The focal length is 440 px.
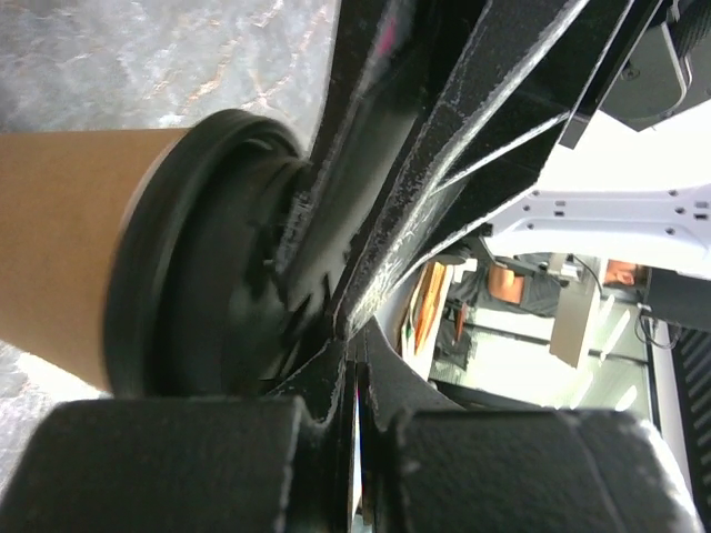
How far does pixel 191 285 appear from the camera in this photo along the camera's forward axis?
8.6 centimetres

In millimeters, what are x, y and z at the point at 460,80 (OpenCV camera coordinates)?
(18, -34, 79)

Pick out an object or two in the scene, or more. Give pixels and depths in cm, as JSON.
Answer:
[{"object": "black lid", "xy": [210, 279], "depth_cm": 8.7}]

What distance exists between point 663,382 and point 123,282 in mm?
4572

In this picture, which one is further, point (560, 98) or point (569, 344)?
point (569, 344)

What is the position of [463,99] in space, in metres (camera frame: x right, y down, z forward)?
(0.019, -0.031, 0.079)

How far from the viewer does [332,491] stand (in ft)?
0.199

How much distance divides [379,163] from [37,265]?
8.2cm

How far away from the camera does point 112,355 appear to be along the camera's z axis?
0.084 meters

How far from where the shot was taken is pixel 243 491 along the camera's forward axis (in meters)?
0.030

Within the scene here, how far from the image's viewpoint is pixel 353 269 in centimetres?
8.6

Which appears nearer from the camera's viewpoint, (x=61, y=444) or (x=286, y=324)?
(x=61, y=444)

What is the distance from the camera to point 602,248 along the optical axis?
0.394m

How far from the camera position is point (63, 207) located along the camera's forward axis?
3.73 inches

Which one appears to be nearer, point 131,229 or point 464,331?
point 131,229

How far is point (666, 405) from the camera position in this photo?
3615 millimetres

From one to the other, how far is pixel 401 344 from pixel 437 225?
68.0 cm

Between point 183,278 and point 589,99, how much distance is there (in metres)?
0.119
